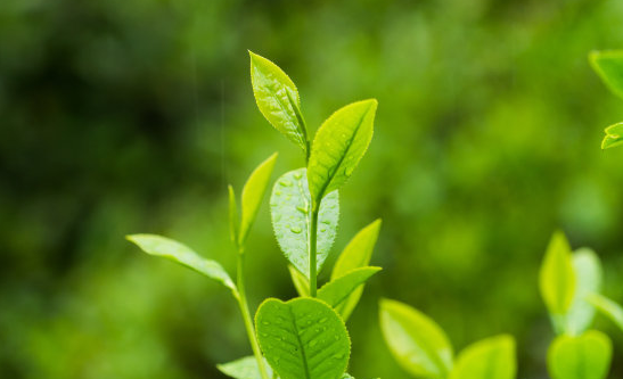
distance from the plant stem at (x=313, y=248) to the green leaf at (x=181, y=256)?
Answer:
Looks like 5.8 centimetres.
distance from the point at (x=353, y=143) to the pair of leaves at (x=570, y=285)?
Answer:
Looks like 15.3 centimetres.
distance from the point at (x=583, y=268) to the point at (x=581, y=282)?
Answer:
Looks like 1.2 centimetres.
